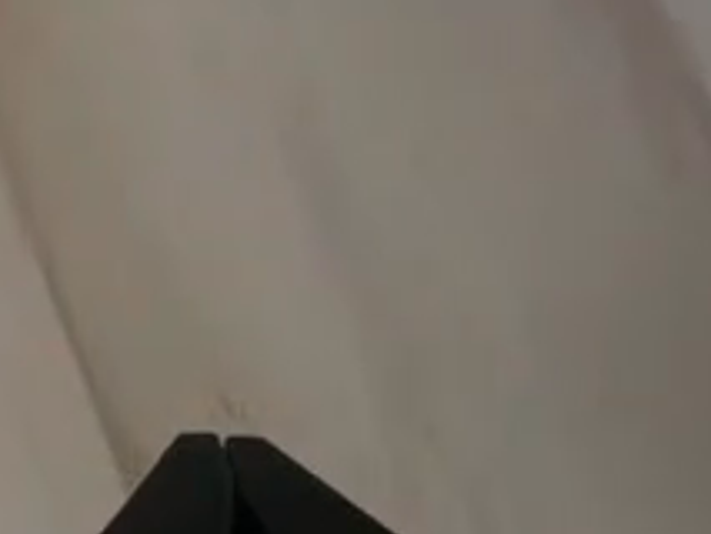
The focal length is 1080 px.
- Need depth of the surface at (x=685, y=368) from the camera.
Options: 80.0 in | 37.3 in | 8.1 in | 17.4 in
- 8.1 in
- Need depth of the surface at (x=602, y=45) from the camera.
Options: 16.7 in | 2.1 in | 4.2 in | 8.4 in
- 8.4 in
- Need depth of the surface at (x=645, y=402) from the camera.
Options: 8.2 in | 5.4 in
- 8.2 in
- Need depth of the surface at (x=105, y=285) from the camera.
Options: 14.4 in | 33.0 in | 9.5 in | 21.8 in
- 9.5 in
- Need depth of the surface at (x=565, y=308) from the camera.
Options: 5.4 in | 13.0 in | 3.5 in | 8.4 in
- 8.4 in
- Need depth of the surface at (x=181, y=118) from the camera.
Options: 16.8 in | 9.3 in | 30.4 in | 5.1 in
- 9.3 in
